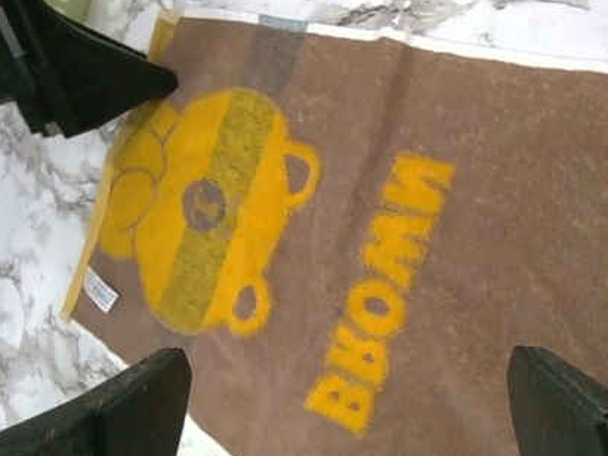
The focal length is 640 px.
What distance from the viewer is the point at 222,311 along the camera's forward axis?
15.63 inches

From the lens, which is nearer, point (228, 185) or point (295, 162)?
point (295, 162)

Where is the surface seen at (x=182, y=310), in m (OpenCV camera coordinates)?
(-0.077, 0.054, 0.424)

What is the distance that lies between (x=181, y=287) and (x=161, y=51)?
188 mm

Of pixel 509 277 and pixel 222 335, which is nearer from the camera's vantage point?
pixel 509 277

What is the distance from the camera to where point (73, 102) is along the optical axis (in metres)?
0.43

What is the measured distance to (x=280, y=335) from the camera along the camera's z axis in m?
0.36

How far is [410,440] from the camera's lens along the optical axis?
0.29m

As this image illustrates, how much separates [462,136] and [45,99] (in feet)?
0.86

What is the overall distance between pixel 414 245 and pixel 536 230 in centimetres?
6.3

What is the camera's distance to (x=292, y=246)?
0.37 m

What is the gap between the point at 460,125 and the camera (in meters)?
0.31

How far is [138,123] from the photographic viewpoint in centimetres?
50.4

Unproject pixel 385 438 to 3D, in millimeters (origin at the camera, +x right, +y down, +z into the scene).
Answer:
(39, 101, 299)

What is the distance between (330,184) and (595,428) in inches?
10.98

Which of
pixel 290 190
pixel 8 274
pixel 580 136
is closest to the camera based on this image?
pixel 580 136

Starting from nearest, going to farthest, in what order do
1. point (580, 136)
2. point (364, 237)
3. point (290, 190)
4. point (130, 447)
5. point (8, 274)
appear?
point (130, 447) < point (580, 136) < point (364, 237) < point (290, 190) < point (8, 274)

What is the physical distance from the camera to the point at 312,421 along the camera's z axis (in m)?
0.33

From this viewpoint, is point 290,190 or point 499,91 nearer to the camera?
point 499,91

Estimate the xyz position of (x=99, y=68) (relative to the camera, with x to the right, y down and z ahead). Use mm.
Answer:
(-129, -101, 436)

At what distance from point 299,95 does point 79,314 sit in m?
0.25

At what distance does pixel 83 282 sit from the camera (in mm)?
514

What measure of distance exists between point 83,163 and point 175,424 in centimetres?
44.9
